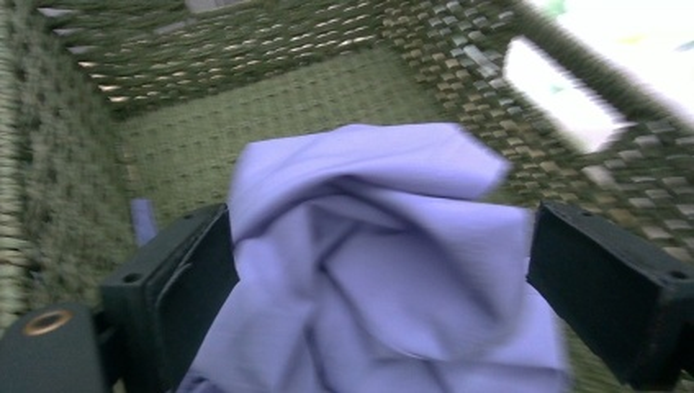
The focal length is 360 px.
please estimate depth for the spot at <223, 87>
~30.1cm

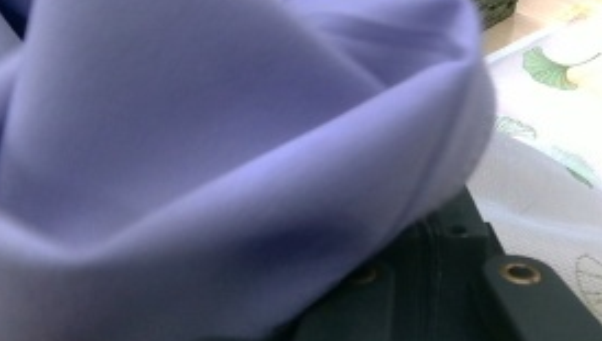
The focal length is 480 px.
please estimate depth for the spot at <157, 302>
~7.1cm

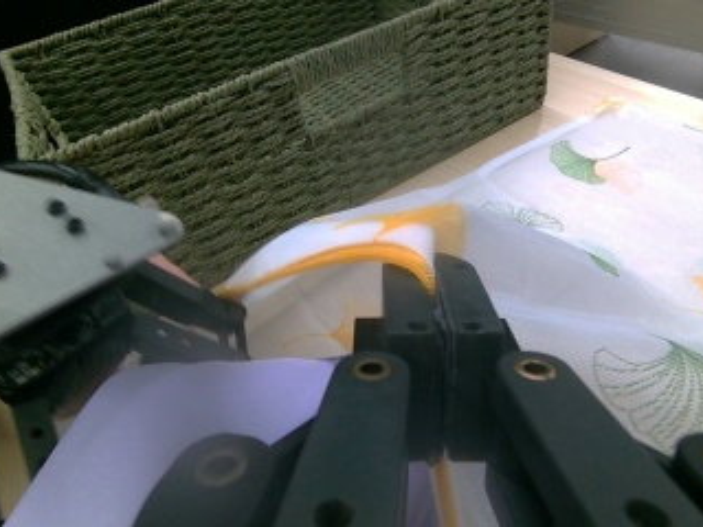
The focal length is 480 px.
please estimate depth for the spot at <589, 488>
~4.7cm

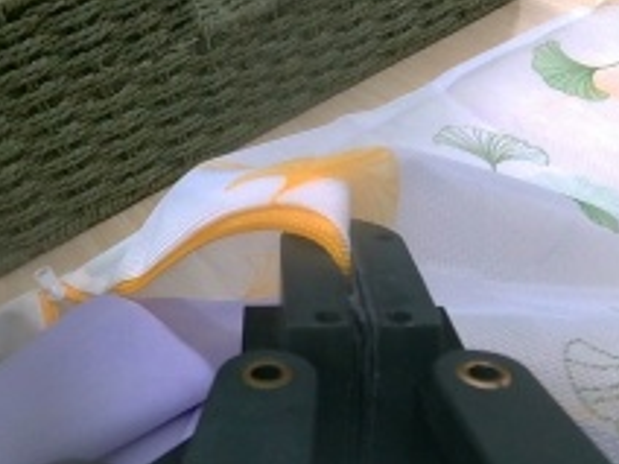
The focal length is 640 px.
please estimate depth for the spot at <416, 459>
~8.1cm

